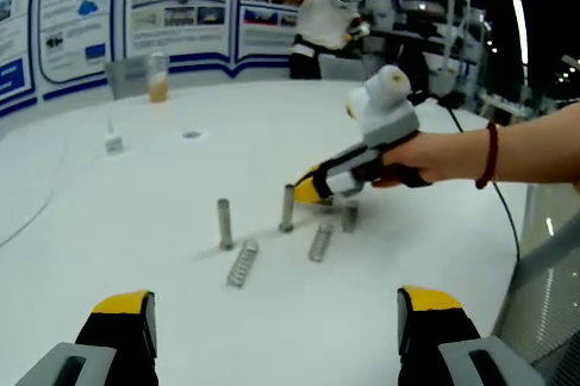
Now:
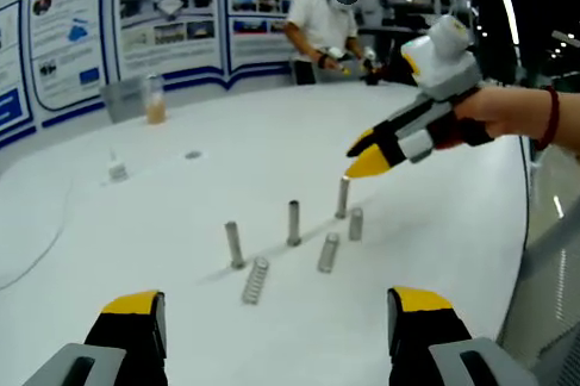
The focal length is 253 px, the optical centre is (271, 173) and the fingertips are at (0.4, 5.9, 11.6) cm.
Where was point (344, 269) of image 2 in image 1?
[336, 260]
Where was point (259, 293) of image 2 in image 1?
[246, 277]
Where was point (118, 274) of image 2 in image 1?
[105, 248]
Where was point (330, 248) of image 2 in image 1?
[322, 237]
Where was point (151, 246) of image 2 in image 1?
[141, 220]
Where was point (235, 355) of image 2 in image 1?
[217, 339]
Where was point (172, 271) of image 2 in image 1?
[159, 249]
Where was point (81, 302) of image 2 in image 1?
[66, 272]
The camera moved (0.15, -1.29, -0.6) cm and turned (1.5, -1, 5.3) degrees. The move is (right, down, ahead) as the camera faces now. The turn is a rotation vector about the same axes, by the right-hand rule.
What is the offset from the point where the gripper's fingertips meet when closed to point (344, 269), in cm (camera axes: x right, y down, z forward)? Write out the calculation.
Match in image 1: (336, 260)
Lens distortion: small
With the camera's turn undone = (336, 260) rotated by (-1.5, 1, -5.3) degrees = (350, 261)
Shift in y = 261 - 269 = -8 px, too small to triangulate
Estimated depth ≈ 25.1 cm
Right of the camera ≈ 7.9 cm
Down from the camera ≈ 10.3 cm
Offset = (right, down, depth) - fingertips = (7.9, 10.3, 25.1) - (0.4, 5.9, 11.6) = (7.5, 4.4, 13.5) cm
Would the fingertips close on that exact spot? no
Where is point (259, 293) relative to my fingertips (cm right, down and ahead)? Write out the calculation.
Match in image 1: (246, 277)
Lens distortion: small
With the camera's turn undone = (246, 277) rotated by (-1.5, 1, -5.3) degrees = (260, 286)
Shift in y = 286 - 293 = -7 px, too small to triangulate
Estimated depth ≈ 22.9 cm
Right of the camera ≈ -1.2 cm
Down from the camera ≈ 11.8 cm
Offset = (right, down, depth) - fingertips = (-1.2, 11.8, 22.9) - (0.4, 5.9, 11.6) = (-1.6, 5.9, 11.3) cm
Would the fingertips close on that exact spot? no
